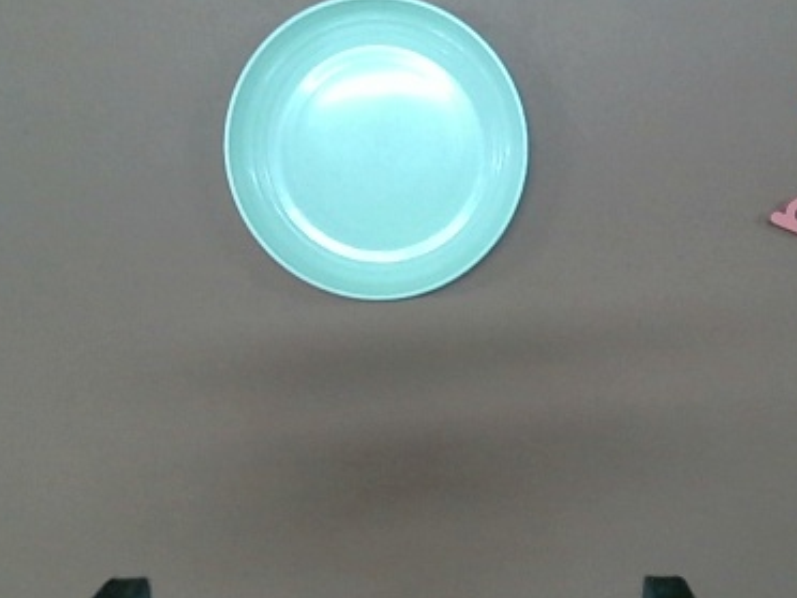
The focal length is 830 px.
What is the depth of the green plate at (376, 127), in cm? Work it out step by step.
Actual size ≈ 19.7 cm
Edge pixels: (226, 146), (525, 146)
Apparent size = 525 - 226 = 299 px
Depth = focal length × actual size / apparent size = 830 × 19.7 / 299 = 54.7 cm
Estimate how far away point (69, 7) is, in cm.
55.2
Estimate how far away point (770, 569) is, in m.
0.61
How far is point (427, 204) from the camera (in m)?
0.57
